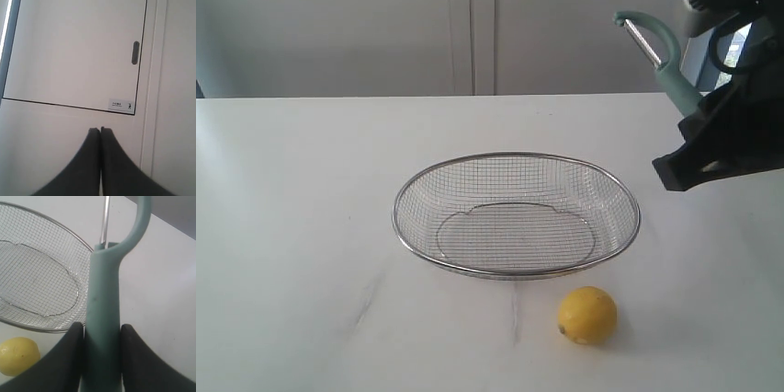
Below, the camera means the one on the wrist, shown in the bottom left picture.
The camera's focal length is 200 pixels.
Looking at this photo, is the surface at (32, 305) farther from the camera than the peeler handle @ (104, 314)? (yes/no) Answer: Yes
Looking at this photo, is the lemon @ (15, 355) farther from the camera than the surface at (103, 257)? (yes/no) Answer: Yes
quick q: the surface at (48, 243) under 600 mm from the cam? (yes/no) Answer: Yes
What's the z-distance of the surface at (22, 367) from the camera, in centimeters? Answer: 31.0 cm
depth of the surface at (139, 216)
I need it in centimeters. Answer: 12.1 cm
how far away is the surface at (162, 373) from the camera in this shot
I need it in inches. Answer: 2.8 in
